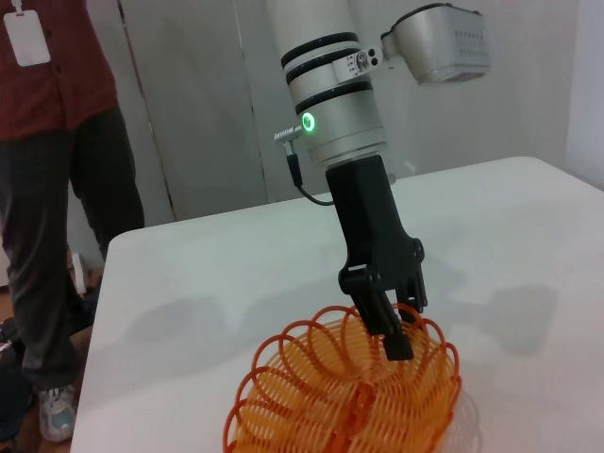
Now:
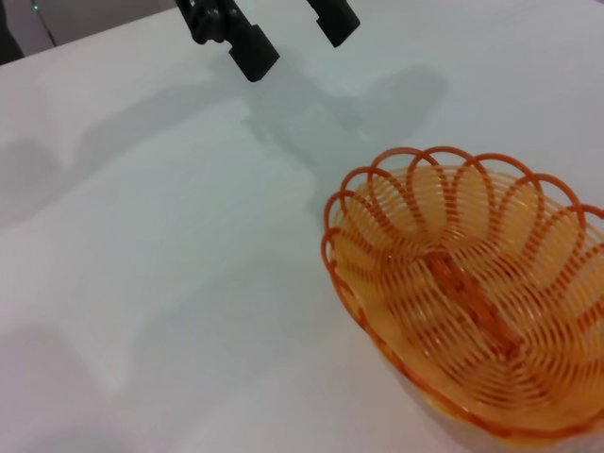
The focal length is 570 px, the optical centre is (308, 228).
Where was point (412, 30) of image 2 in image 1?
[518, 243]
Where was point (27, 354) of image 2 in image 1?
out of view
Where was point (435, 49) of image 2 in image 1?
[541, 264]
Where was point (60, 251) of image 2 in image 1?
[179, 403]
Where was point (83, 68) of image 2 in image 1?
[217, 237]
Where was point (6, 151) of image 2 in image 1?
[142, 301]
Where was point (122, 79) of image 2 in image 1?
[249, 252]
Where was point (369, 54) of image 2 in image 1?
[476, 259]
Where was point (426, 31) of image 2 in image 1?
[531, 246]
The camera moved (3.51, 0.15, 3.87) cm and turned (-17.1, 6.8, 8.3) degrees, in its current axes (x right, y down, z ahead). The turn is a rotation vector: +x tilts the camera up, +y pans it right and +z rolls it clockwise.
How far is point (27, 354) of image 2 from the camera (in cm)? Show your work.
Match in image 1: out of view, so can't triangulate
Depth by eye ≈ 34.6 cm
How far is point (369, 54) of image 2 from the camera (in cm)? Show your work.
Match in image 1: (476, 259)
Lens distortion: small
Corrected for the turn = (476, 259) rotated by (17.1, -6.8, -8.3) degrees = (399, 68)
Shift in x = 399 - 369 = 30 px
Pixels from centre = 399 - 308 = 91 px
Depth = (focal length × move right - pixels from centre × move ahead) / shift = (570 × 3.51 - 91 × 3.87) / 30 = (2000.7 - 352.17) / 30 = 1648.53 / 30 = 55.0 cm
